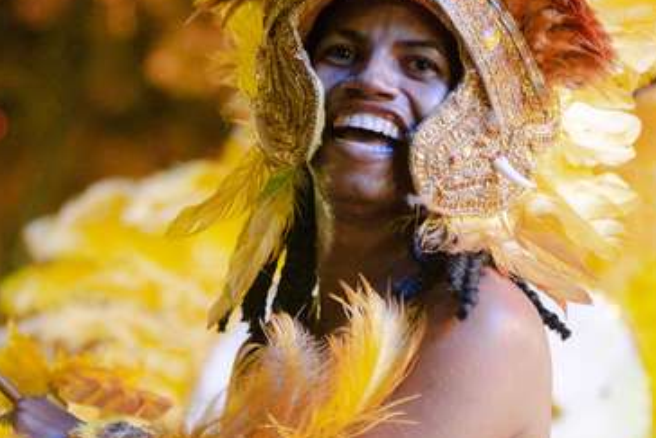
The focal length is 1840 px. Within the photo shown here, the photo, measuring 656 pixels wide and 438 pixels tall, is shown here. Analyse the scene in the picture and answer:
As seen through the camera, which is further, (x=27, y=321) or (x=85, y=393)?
(x=27, y=321)

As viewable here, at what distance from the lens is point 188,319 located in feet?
17.8

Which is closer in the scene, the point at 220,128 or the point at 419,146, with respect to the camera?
the point at 419,146

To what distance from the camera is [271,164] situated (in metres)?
3.12

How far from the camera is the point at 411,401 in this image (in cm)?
263

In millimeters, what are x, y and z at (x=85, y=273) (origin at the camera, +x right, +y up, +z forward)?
(-754, -168, 5715)

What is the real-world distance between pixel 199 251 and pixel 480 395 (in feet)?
9.94

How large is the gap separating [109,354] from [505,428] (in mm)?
2554

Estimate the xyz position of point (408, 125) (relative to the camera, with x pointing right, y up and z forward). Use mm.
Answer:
(124, 144, 2837)

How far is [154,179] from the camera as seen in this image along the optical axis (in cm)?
602

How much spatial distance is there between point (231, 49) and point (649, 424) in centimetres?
177

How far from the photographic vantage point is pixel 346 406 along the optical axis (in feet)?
8.45

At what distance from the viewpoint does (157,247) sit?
568 centimetres

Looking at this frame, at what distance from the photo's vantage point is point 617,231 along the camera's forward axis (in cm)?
321

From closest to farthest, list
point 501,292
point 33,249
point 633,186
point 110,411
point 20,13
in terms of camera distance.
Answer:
point 501,292
point 110,411
point 633,186
point 33,249
point 20,13

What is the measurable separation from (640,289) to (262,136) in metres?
2.28

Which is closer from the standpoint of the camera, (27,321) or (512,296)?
(512,296)

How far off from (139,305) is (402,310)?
9.51ft

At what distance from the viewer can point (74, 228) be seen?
19.2 feet

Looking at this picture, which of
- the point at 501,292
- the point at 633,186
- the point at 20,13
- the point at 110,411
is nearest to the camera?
the point at 501,292

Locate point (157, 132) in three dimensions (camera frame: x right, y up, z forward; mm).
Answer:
(-1020, 518, 11005)

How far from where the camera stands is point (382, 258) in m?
2.91

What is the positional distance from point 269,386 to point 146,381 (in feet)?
5.01
